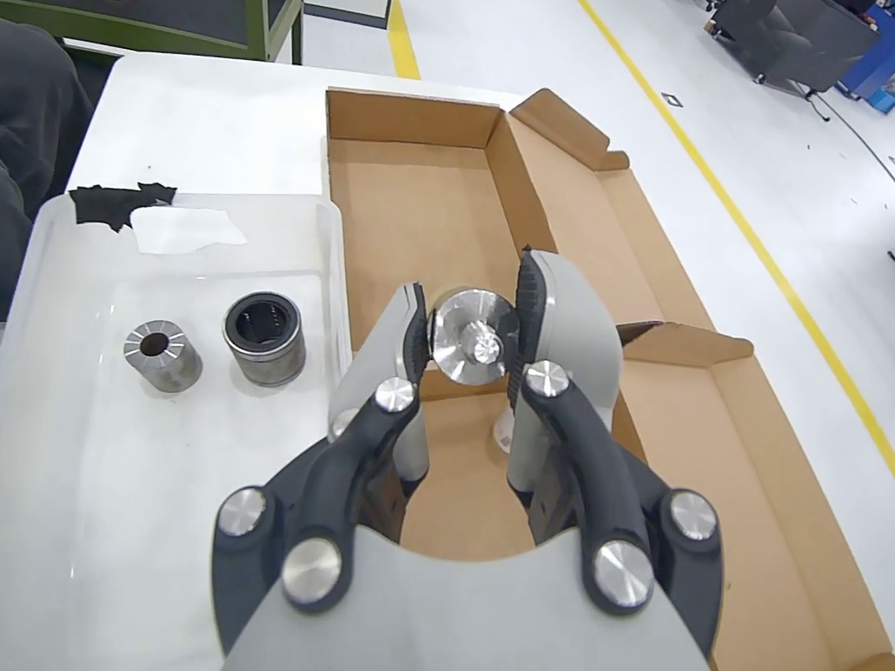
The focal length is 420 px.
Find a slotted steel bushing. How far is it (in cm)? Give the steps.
Pixel: (162, 360)
Edge pixels: (138, 326), (189, 387)
Apparent span = √((189 − 138)² + (387 − 326)²) = 80 px
True span ≈ 5.9 cm
Depth = focal length × true span ÷ apparent span = 420 × 5.9 ÷ 80 = 31.0 cm
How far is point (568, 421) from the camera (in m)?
0.082
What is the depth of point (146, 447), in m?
0.296
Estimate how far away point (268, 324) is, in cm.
32.6
